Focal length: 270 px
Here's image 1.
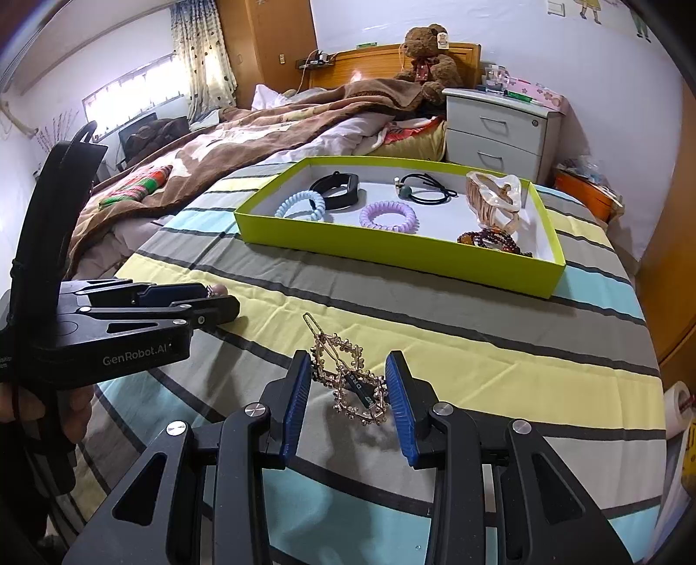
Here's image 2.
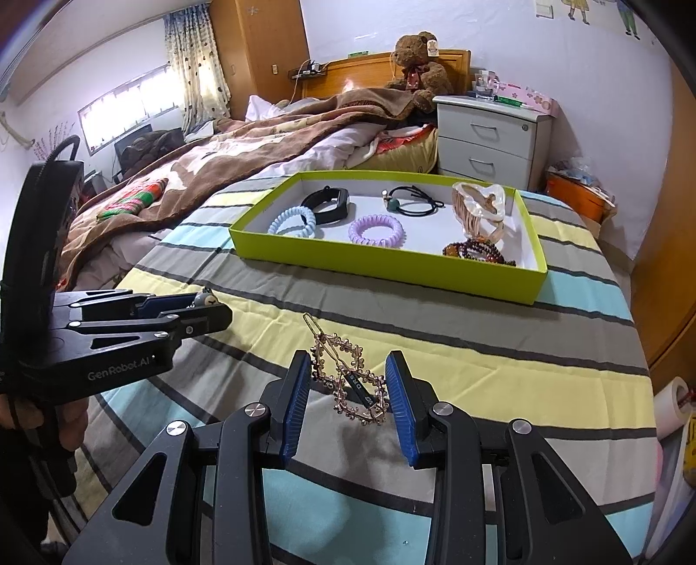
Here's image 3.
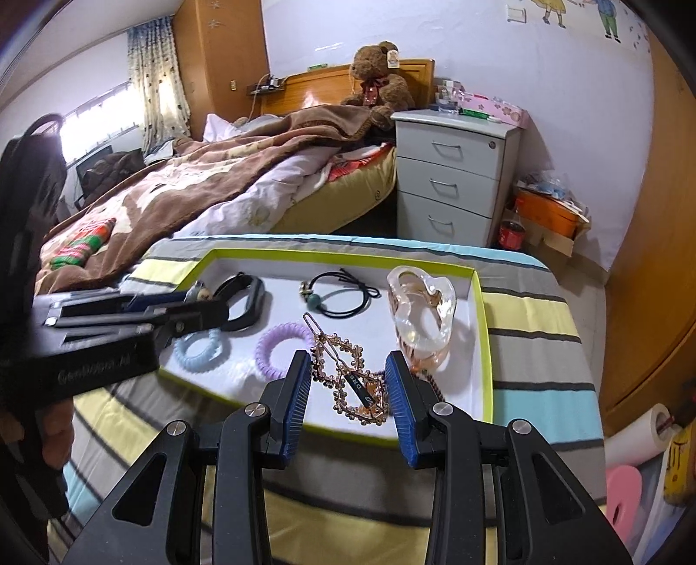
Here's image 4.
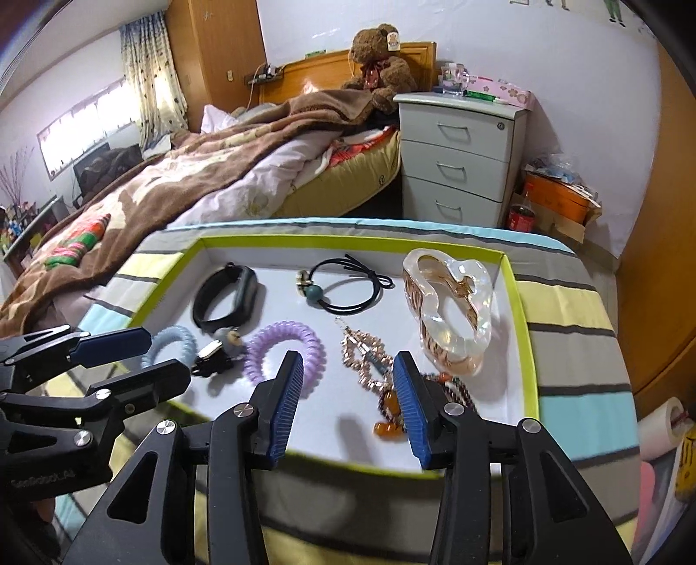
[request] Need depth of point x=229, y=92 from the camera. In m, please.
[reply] 1.47
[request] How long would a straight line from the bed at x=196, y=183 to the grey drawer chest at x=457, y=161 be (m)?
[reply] 0.80
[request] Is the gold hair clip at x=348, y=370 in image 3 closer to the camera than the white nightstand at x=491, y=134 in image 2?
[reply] yes
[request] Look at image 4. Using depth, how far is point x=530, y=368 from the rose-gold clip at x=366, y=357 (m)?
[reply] 0.10
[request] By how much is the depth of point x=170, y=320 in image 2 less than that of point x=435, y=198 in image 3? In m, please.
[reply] 0.76
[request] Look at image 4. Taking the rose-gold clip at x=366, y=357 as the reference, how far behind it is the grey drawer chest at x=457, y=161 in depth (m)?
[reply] 0.57
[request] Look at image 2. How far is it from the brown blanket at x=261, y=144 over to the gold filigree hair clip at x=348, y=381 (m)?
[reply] 1.08
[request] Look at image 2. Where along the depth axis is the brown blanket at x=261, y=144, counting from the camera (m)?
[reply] 0.92
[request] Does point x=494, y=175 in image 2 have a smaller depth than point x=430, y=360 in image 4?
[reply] no
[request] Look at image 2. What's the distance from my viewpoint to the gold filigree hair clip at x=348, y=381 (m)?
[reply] 0.12
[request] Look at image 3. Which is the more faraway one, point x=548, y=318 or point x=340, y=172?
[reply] point x=340, y=172
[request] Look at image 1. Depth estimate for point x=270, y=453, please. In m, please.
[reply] 0.06
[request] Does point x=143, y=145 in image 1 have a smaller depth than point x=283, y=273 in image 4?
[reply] no
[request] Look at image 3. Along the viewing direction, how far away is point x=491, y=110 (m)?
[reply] 0.76
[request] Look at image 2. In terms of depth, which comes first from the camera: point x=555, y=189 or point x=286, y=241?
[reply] point x=286, y=241
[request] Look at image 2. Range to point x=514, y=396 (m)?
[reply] 0.13
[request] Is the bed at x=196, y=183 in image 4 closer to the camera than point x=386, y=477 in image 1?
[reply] no
